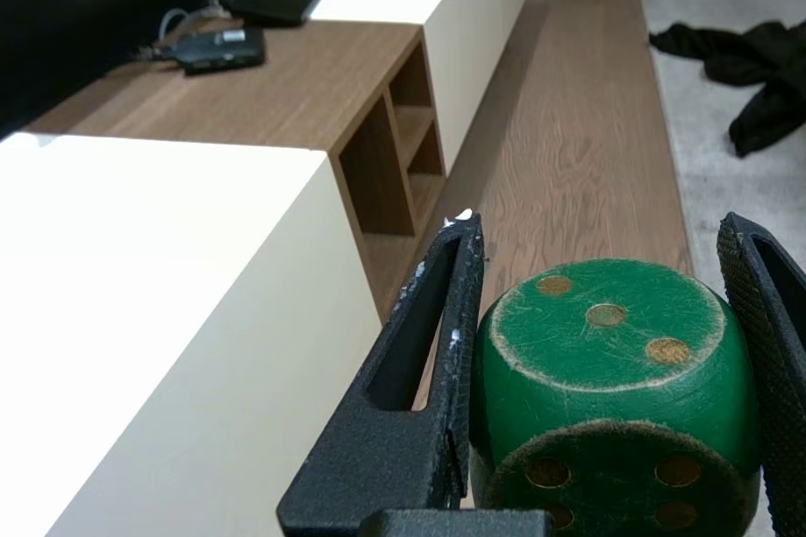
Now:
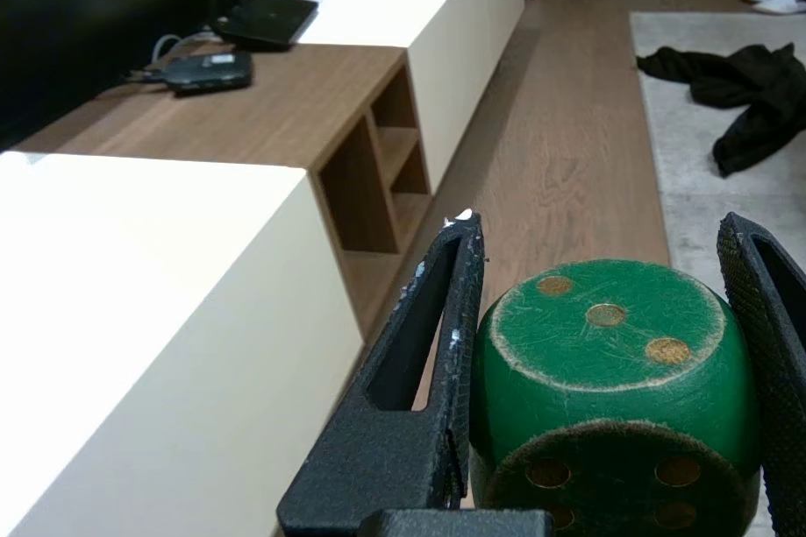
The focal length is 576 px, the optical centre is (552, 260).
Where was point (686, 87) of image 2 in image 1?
[700, 64]
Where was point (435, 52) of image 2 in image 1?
[448, 31]
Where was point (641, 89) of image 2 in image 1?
[654, 67]
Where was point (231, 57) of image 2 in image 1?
[243, 33]
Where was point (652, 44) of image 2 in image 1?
[664, 20]
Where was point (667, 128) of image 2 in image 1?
[682, 107]
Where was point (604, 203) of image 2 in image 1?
[619, 184]
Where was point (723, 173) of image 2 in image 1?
[739, 153]
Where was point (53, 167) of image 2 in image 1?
[69, 149]
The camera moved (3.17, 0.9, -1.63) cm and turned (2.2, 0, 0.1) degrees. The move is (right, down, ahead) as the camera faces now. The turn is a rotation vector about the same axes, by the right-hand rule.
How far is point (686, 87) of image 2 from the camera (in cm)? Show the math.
Same point in image 1: (700, 64)
Lens distortion: small
With the camera's turn undone = (700, 64) rotated by (-2.2, 0, -0.1) degrees = (698, 88)
Disparity in x = 698 - 686 = 12 px
Pixels from centre = 698 - 552 = 146 px
Depth = (focal length × move right - pixels from centre × move ahead) / disparity = (576 × 3.17 - 146 × (-1.63)) / 12 = (1825.92 - (-237.98)) / 12 = 2063.9 / 12 = 172.0 cm
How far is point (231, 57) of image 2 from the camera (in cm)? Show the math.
Same point in image 1: (243, 33)
Lens distortion: small
With the camera's turn undone = (243, 33) rotated by (-2.2, 0, -0.1) degrees = (247, 59)
Disparity in x = 247 - 231 = 16 px
Pixels from centre = 247 - 552 = -305 px
Depth = (focal length × move right - pixels from centre × move ahead) / disparity = (576 × 3.17 - (-305) × (-1.63)) / 16 = (1825.92 - 497.15) / 16 = 1328.77 / 16 = 83.0 cm
